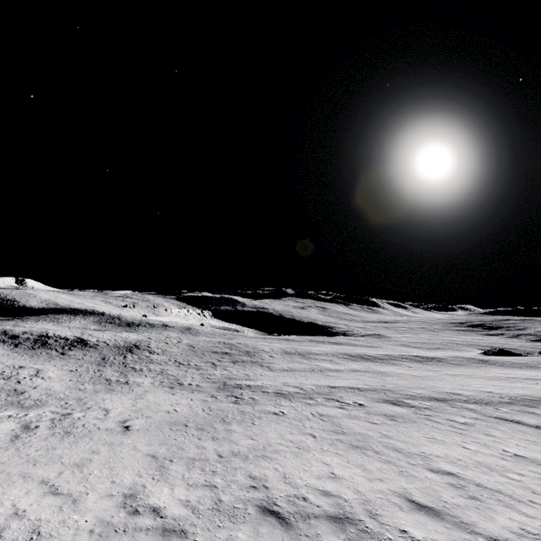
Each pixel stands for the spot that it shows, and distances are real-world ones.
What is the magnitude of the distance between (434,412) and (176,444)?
15.0 m

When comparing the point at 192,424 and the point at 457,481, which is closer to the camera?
the point at 457,481

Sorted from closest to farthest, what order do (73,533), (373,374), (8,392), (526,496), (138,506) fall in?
(73,533) → (138,506) → (526,496) → (8,392) → (373,374)

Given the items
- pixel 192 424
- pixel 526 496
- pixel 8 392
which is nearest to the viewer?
pixel 526 496

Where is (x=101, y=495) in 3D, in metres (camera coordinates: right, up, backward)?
(-4.91, -6.52, -7.83)

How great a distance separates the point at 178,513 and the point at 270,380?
2203cm

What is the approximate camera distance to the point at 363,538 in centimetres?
628

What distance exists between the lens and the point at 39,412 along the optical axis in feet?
56.8

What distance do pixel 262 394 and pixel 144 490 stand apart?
14.5 metres

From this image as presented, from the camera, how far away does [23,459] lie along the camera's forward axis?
1018 centimetres

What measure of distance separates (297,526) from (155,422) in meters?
11.1

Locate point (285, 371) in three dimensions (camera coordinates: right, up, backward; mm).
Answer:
(1916, -13082, -35031)

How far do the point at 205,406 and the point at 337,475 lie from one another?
11.6 m

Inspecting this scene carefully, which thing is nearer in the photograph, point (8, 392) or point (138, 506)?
point (138, 506)

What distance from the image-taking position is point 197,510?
721 centimetres

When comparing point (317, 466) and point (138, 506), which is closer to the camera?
point (138, 506)

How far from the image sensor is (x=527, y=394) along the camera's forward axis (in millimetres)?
22125

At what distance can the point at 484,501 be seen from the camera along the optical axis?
781 cm

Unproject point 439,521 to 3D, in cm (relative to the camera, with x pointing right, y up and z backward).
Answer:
(432, -641, -690)

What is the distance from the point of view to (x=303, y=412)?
54.8 ft

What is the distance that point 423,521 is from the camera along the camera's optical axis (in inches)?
272

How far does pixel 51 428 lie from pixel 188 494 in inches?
424

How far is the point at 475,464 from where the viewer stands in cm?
1006
